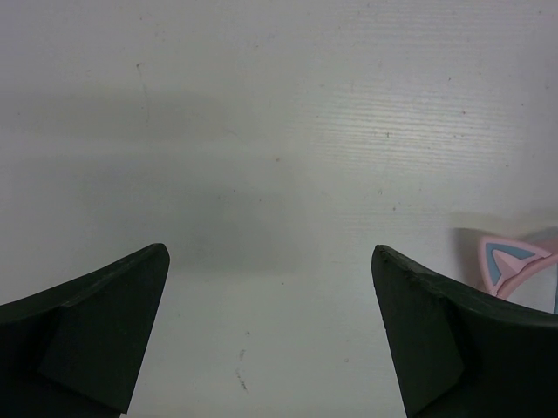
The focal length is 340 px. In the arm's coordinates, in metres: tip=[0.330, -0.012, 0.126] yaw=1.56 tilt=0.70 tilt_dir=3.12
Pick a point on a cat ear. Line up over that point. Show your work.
Cat ear: at (502, 256)
Going straight down, the gripper lands at: (273, 200)
Offset right in the image: about 0.174 m
Offset up in the image: about -0.041 m
Image right, in the arm's axes = (cos(yaw), sin(yaw)) = (cos(1.56), sin(1.56)) = (0.011, 1.000)
Image up, in the arm's axes = (-sin(yaw), cos(yaw)) = (-1.000, 0.011)
Move = offset right * image right + offset up * image up = 0.174 * (0.011, 1.000) + (-0.041) * (-1.000, 0.011) = (0.043, 0.174) m
Target = tip + move = (0.330, -0.012) + (0.043, 0.174) = (0.373, 0.162) m
Length of the move = sqrt(0.043^2 + 0.174^2) = 0.179 m
Already lined up (within 0.02 m)? 0.179 >= 0.02, so no
